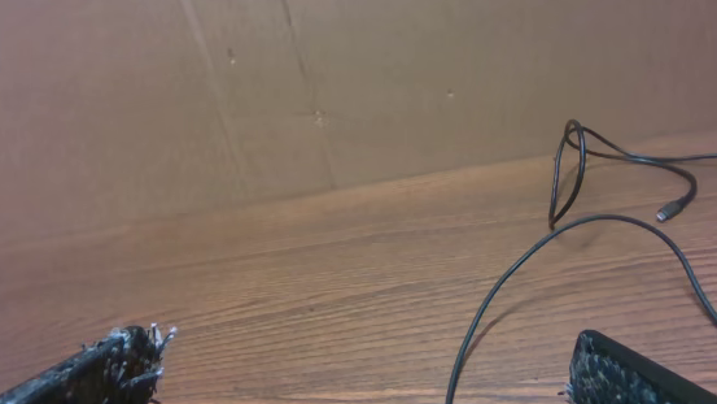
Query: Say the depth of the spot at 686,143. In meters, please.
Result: 0.512 meters
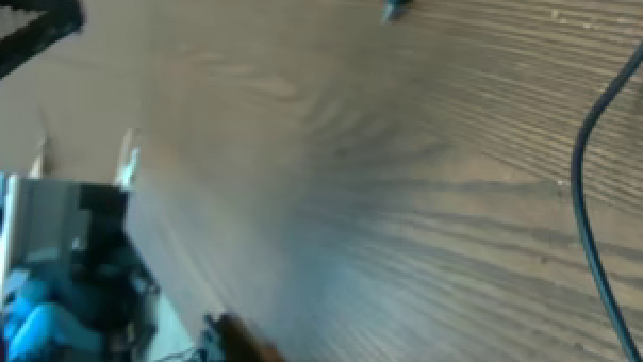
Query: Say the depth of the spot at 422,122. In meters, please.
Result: 0.367 meters
